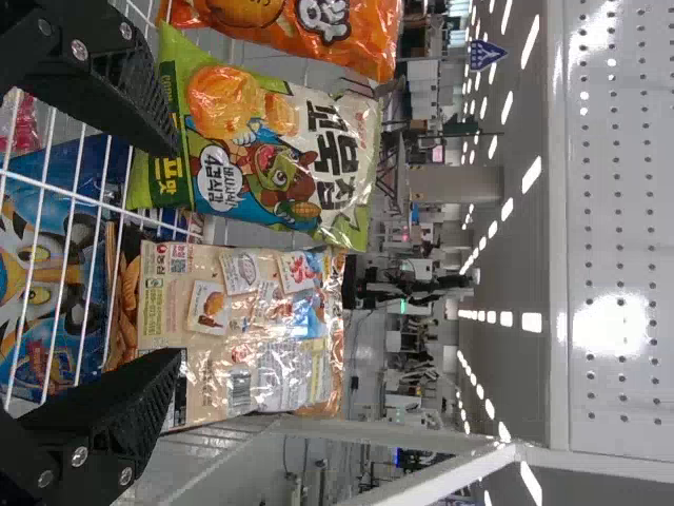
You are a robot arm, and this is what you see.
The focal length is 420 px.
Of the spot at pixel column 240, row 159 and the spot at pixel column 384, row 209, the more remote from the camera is the spot at pixel column 384, row 209.
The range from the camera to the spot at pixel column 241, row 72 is 36.1 cm.
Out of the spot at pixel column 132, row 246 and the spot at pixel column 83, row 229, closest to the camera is the spot at pixel column 132, row 246.
